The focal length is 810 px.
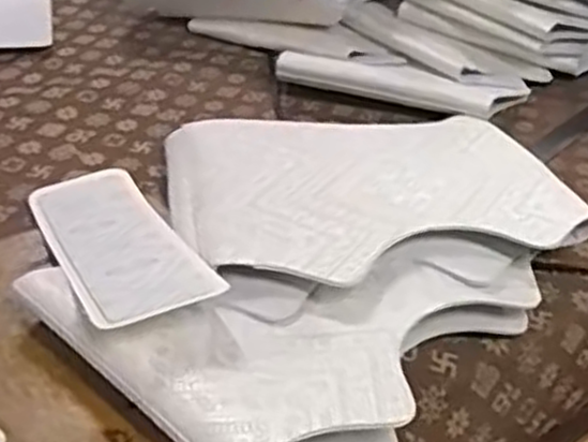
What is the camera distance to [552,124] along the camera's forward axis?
86.1 centimetres

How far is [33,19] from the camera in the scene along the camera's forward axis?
1.01 metres

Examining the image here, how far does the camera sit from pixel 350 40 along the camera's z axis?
978 millimetres

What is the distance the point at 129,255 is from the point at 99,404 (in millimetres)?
109

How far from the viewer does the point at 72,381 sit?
572 millimetres

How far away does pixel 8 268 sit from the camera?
662mm

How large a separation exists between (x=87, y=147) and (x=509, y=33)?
48.7 centimetres

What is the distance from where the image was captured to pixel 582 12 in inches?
37.53

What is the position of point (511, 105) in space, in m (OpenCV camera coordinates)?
(0.246, -0.130, 0.884)

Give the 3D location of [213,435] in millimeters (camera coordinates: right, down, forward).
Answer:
(-43, 120, 495)

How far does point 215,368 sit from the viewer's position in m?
0.53

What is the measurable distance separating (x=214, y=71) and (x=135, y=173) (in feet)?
0.68

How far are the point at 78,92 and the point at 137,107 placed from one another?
0.07m

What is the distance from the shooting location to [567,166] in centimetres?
79.4

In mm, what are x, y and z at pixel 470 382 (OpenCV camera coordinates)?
(127, 112, 582)

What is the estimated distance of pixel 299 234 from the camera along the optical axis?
2.068 ft
